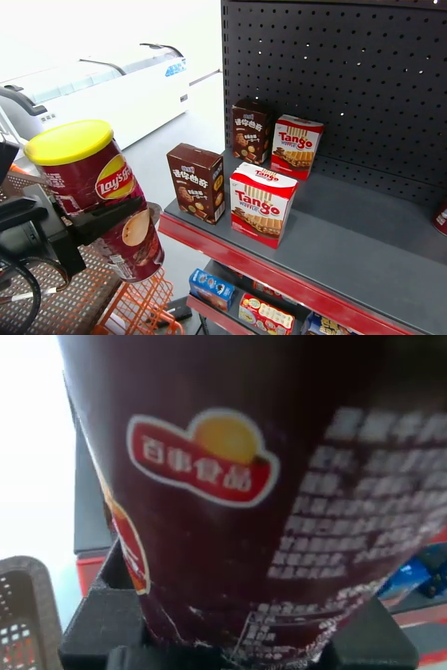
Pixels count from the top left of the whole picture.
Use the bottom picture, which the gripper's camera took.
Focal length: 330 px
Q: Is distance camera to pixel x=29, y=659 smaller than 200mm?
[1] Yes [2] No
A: [2]
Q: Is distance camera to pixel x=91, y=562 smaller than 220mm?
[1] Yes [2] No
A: [2]
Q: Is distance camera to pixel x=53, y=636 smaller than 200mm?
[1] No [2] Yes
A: [1]
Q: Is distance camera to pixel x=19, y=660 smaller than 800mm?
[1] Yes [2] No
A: [1]
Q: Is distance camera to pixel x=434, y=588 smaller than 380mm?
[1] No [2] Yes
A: [1]
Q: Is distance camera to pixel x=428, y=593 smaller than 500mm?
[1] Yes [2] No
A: [2]
